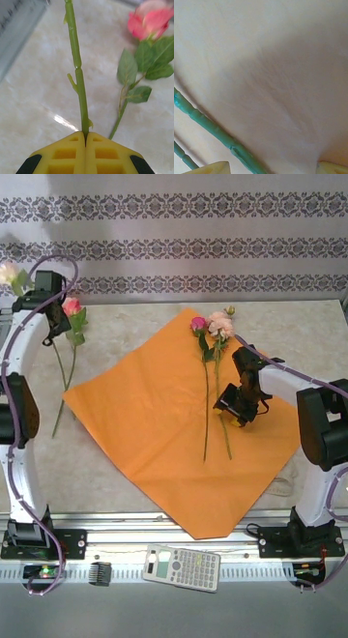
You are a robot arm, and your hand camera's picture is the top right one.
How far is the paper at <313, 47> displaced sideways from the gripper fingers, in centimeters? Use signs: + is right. 1.3
